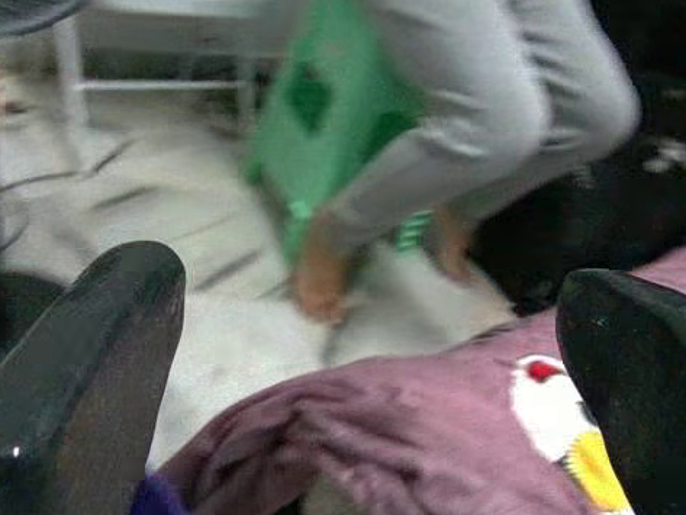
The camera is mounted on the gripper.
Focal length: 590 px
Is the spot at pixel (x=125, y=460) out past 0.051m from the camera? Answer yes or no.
Yes

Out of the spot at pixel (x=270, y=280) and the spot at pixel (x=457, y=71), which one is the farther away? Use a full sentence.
Of the spot at pixel (x=270, y=280) and the spot at pixel (x=457, y=71), the more distant from the viewpoint is the spot at pixel (x=270, y=280).

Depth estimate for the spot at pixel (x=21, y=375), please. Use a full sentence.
The distance from the camera to the spot at pixel (x=21, y=375) is 0.061m.

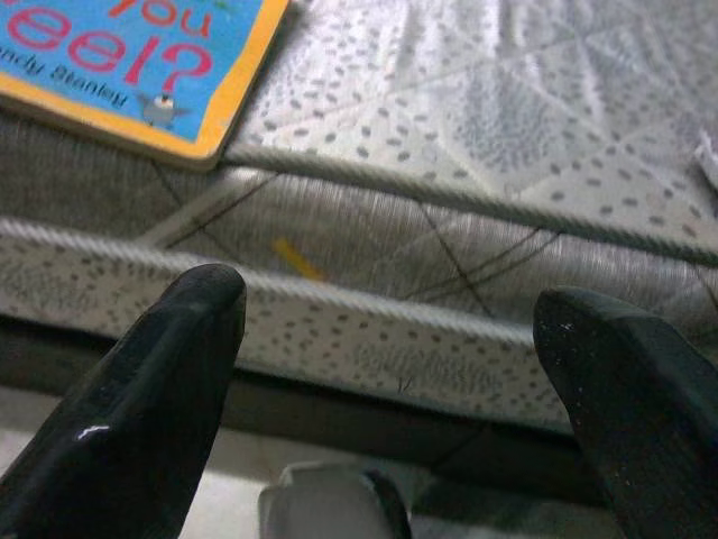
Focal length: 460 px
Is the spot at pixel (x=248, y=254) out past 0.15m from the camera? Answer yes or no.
Yes

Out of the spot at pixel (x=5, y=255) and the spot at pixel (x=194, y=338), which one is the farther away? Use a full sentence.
Of the spot at pixel (x=5, y=255) and the spot at pixel (x=194, y=338), the more distant from the viewpoint is the spot at pixel (x=5, y=255).

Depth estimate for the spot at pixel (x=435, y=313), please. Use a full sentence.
The distance from the camera to the spot at pixel (x=435, y=313) is 0.268m.

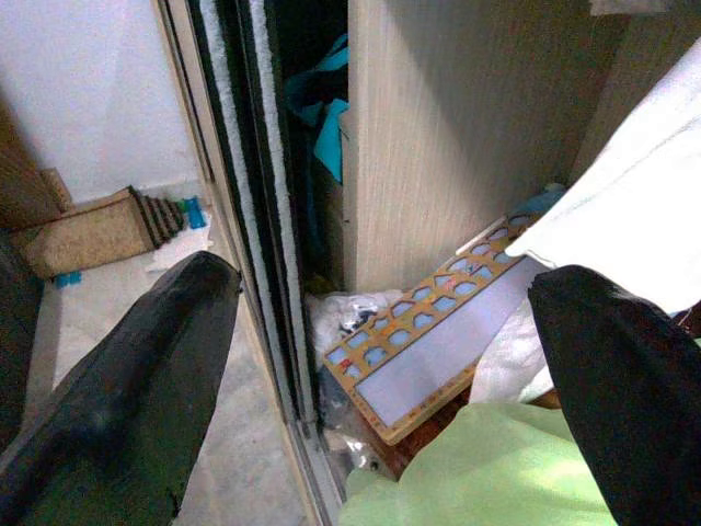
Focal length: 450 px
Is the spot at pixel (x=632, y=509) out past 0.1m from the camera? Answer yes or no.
No

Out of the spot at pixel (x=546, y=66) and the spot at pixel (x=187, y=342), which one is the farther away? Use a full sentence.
Of the spot at pixel (x=546, y=66) and the spot at pixel (x=187, y=342), the more distant from the viewpoint is the spot at pixel (x=546, y=66).

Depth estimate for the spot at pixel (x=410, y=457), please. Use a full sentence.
The distance from the camera to the spot at pixel (x=410, y=457) is 0.476m.

